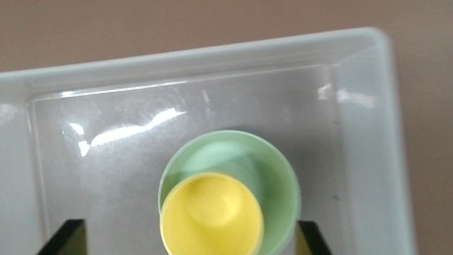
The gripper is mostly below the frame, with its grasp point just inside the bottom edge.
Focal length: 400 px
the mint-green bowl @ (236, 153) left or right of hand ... Right.
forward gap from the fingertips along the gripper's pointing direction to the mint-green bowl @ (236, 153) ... 0.210 m.
